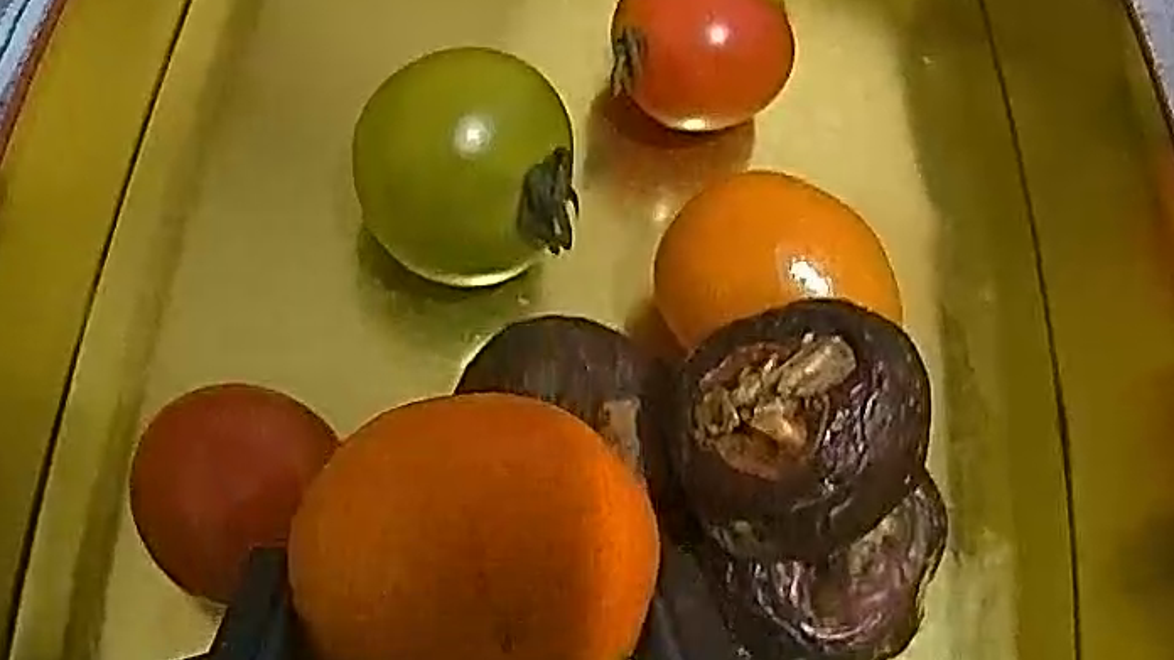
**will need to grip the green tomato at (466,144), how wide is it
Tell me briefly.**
The green tomato at (466,144): about 3.3 cm.

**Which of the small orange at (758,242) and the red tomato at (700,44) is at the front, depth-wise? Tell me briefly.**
The small orange.

